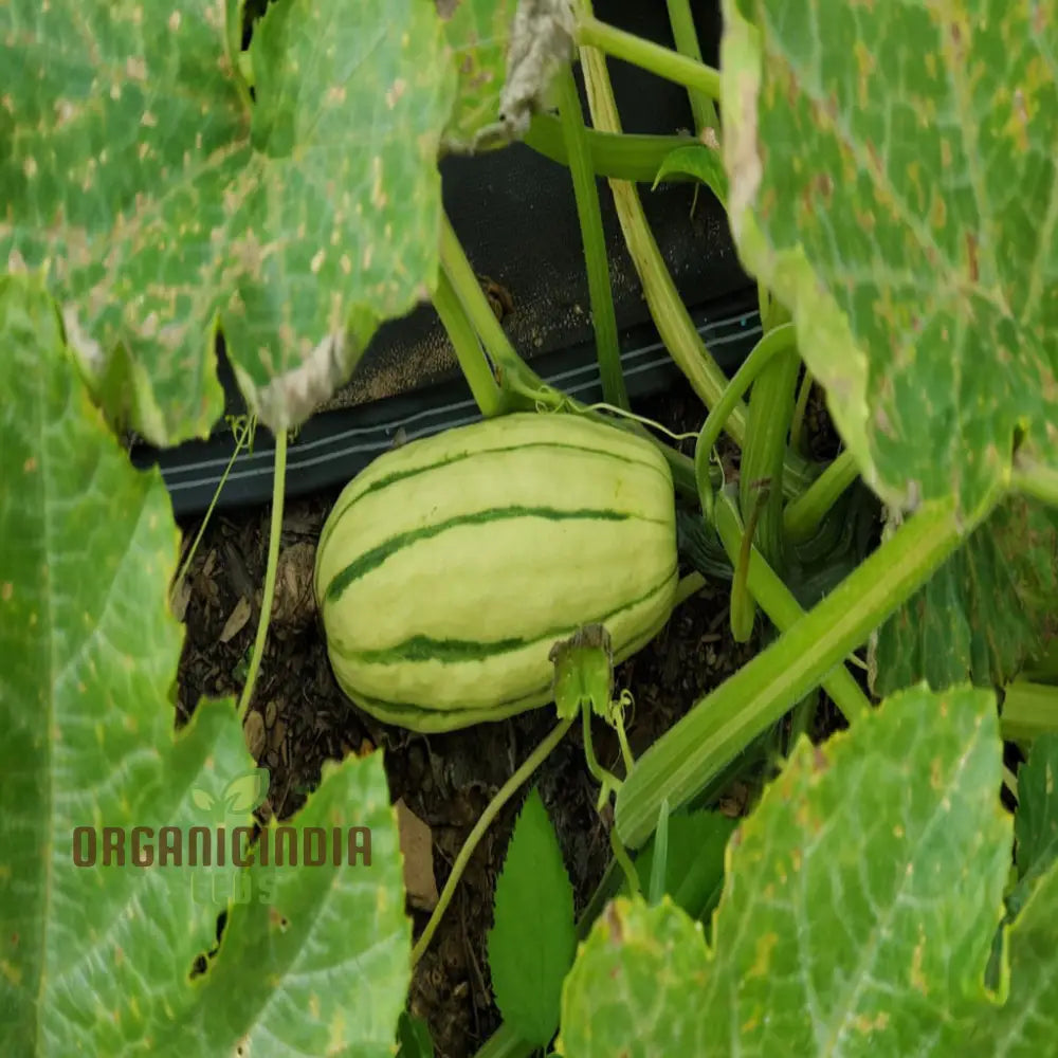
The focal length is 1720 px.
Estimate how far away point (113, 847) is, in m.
0.402
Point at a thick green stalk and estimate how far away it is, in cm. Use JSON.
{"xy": [654, 263], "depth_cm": 67.2}
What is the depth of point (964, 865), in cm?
40.1
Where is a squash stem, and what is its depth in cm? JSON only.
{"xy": [790, 666], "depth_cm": 47.5}
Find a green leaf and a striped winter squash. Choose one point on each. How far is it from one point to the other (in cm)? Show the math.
Green leaf: at (867, 885), depth ≈ 40.4 cm
Striped winter squash: at (493, 563), depth ≈ 58.0 cm
Gap across the image ≈ 11.7 cm
Depth gap = 58.0 - 40.4 = 17.6 cm
Straight-line distance = √(gap across the image² + depth gap²) = √(11.7² + 17.6²) = 21.1 cm
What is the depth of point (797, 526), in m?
0.640
